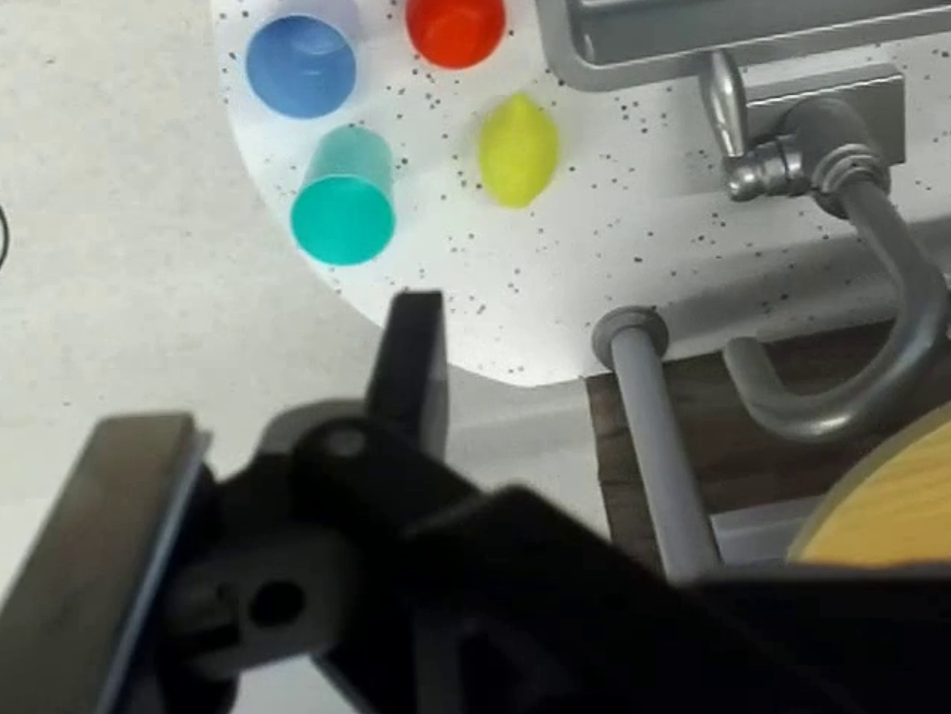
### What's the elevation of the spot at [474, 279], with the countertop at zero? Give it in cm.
0.0 cm.

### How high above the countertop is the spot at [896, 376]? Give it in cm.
18.8 cm.

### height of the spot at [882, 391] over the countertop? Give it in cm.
18.8 cm.

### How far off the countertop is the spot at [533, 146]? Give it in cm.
3.3 cm.

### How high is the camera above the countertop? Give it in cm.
51.2 cm.

